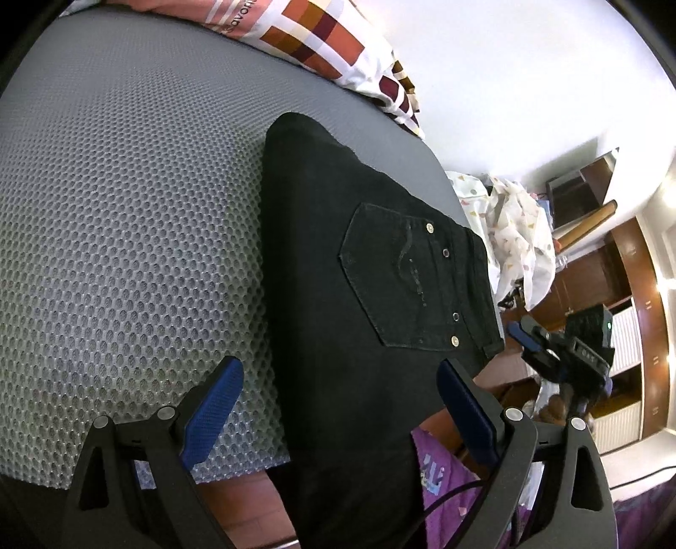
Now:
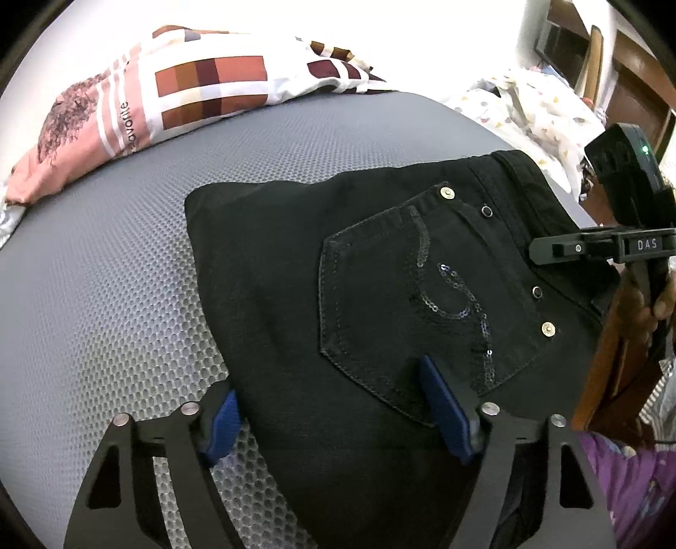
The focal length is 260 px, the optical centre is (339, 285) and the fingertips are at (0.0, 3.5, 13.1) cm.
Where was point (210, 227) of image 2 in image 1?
[312, 150]
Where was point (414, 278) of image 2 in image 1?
[397, 256]
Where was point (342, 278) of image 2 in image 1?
[363, 228]
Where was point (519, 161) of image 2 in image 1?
[479, 242]
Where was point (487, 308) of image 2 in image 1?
[427, 302]
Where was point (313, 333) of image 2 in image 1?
[337, 244]
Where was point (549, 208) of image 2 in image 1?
[483, 277]
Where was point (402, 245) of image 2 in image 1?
[397, 235]
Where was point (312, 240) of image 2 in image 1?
[354, 197]
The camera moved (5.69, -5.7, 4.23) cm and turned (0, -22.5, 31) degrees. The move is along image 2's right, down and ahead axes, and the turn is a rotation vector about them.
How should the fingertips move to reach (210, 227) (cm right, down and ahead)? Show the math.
Match in image 1: (312, 150)
Lens distortion: large, but it has little effect on this depth
Corrected for the turn = (312, 150) rotated by (0, 22.5, -31) degrees = (345, 158)
Shift in x = 345 − 210 = 135 px
Pixels from centre = 345 − 339 = 6 px
Depth = (focal length × move right − pixels from centre × move ahead) / shift = (260 × 5.69 − 6 × 4.23) / 135 = (1479.4 − 25.38) / 135 = 1454.02 / 135 = 10.8 cm
Right of the camera ≈ -6.0 cm
Down from the camera ≈ -2.7 cm
Offset = (right, down, depth) − fingertips = (-6.0, -2.7, 10.8) − (0.0, 3.5, 13.1) = (-6.0, -6.2, -2.3) cm
If I closed now, would that point be between the fingertips? no
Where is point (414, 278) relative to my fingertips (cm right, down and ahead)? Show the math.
Match in image 1: (397, 256)
Lens distortion: small
Corrected for the turn = (397, 256) rotated by (0, 22.5, -31) degrees = (486, 191)
Shift in y = 191 − 278 = -87 px
Pixels from centre = 191 − 285 = -94 px
Depth = (focal length × move down − pixels from centre × move ahead) / shift = (260 × (-5.7) − (-94) × 4.23) / (-87) = (-1482 − (-397.62)) / (-87) = -1084.38 / (-87) = 12.5 cm
Right of the camera = (x − centre x) × depth / focal length = (414 − 339) × 12.5 / 260 = 3.6 cm
Down from the camera = (y − centre y) × depth / focal length = (278 − 285) × 12.5 / 260 = -0.3 cm
Offset = (right, down, depth) − fingertips = (3.6, -0.3, 12.5) − (0.0, 3.5, 13.1) = (3.6, -3.8, -0.6) cm
If I closed now, would that point be between the fingertips? no
